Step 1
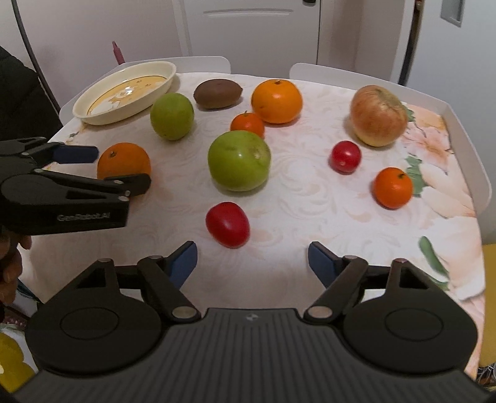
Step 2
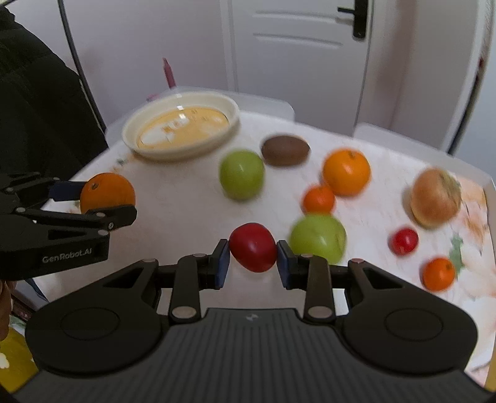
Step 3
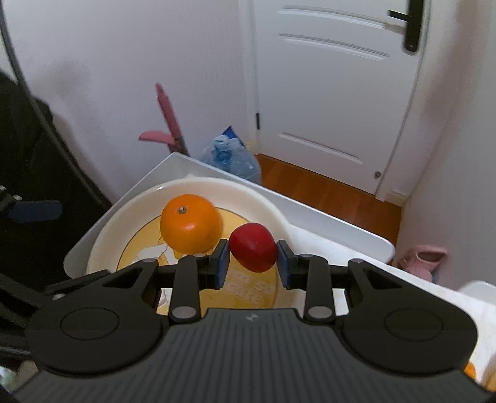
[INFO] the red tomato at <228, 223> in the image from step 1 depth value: 16.3 centimetres
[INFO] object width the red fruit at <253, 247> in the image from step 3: 2.6 centimetres
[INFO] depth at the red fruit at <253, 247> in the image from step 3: 13.1 centimetres
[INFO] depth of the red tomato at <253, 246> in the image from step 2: 13.1 centimetres
